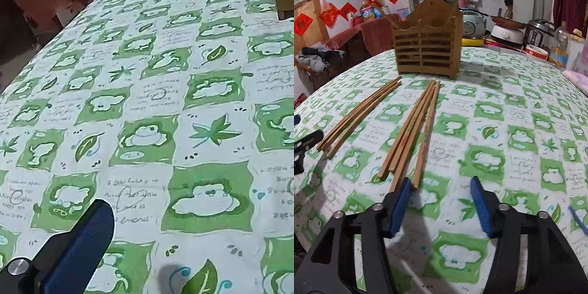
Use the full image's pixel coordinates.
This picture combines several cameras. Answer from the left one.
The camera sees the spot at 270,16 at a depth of 0.27 m.
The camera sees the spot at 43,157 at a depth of 0.23 m.
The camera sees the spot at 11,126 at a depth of 0.29 m.
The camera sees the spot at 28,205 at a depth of 0.20 m.
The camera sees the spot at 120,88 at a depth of 0.26 m.
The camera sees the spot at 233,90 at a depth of 0.21 m.
